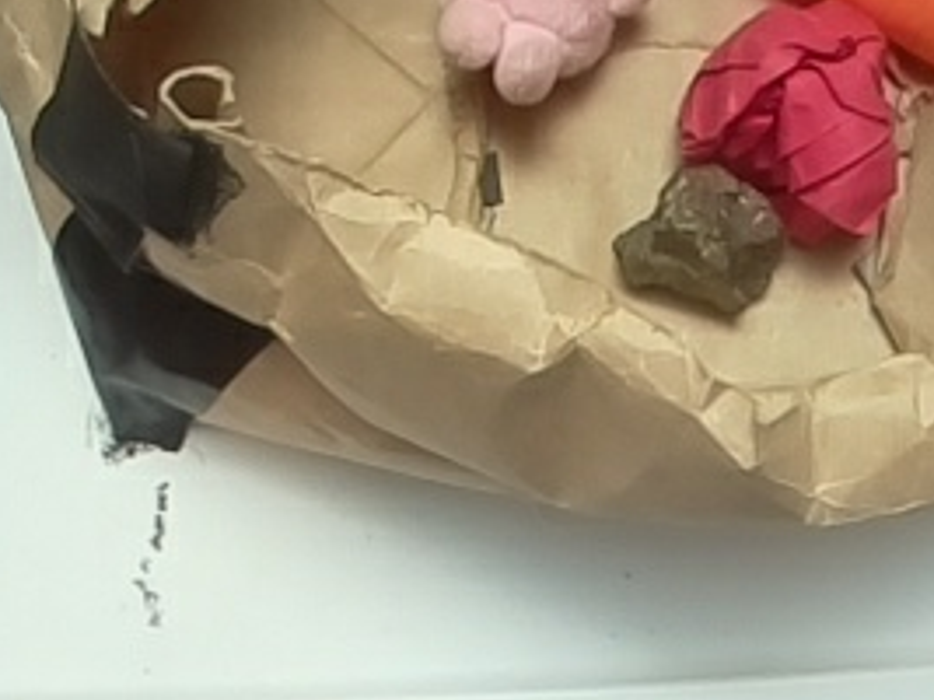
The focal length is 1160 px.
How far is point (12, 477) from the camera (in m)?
0.292
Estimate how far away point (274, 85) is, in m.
0.298
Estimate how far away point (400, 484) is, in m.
0.289
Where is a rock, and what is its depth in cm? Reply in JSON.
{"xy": [701, 243], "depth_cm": 27.8}
